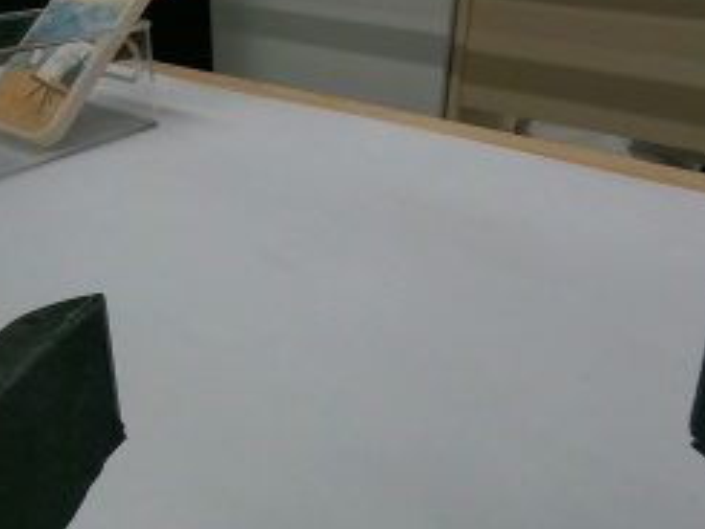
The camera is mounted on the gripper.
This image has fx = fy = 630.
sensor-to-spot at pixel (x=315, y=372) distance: 23.7 cm
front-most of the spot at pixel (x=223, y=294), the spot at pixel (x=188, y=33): the spot at pixel (x=223, y=294)
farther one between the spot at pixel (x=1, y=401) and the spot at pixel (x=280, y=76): the spot at pixel (x=280, y=76)
